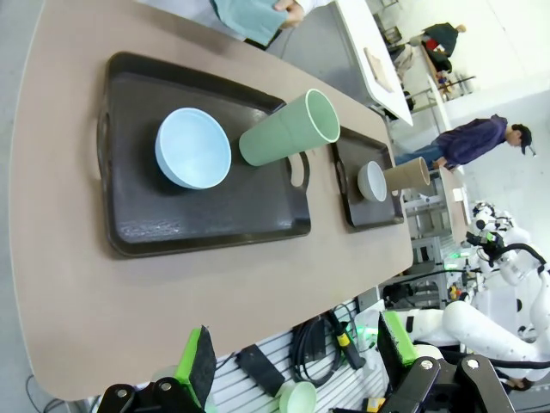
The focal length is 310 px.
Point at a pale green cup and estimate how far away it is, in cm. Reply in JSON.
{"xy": [304, 125], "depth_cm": 45.4}
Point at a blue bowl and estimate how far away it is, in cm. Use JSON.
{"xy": [192, 145], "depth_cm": 44.1}
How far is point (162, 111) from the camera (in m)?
0.456
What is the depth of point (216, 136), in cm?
46.6
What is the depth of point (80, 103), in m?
0.343
